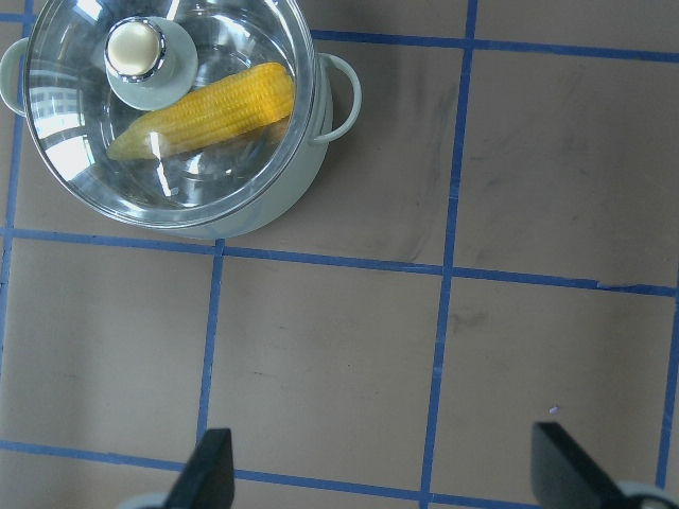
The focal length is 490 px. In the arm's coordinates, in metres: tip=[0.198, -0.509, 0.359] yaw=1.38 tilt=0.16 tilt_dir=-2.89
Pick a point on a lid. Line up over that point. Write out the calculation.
Lid: at (107, 63)
Where the gripper would land: (378, 325)
Error right in the image ≈ -0.179 m
Error up in the image ≈ 0.201 m
Image right, in the arm's axes = (cos(yaw), sin(yaw)) = (cos(1.38), sin(1.38)) = (0.190, 0.982)
Image up, in the arm's axes = (-sin(yaw), cos(yaw)) = (-0.982, 0.190)
Move = error right × image right + error up × image up = -0.179 × (0.190, 0.982) + 0.201 × (-0.982, 0.190) = (-0.231, -0.138) m
New position = tip + move = (0.198, -0.509) + (-0.231, -0.138) = (-0.033, -0.647) m
Length of the move = √((-0.231)² + (-0.138)²) = 0.269 m
Lined up to begin with (within 0.02 m)? 0.269 ≥ 0.02, so no
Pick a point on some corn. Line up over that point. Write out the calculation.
Corn: at (250, 100)
Where the gripper would land: (378, 325)
Error right in the image ≈ -0.106 m
Error up in the image ≈ 0.209 m
Image right, in the arm's axes = (cos(yaw), sin(yaw)) = (cos(1.38), sin(1.38)) = (0.190, 0.982)
Image up, in the arm's axes = (-sin(yaw), cos(yaw)) = (-0.982, 0.190)
Move = error right × image right + error up × image up = -0.106 × (0.190, 0.982) + 0.209 × (-0.982, 0.190) = (-0.225, -0.064) m
New position = tip + move = (0.198, -0.509) + (-0.225, -0.064) = (-0.027, -0.573) m
Length of the move = √((-0.225)² + (-0.064)²) = 0.234 m
Lined up to begin with (within 0.02 m)? 0.234 ≥ 0.02, so no
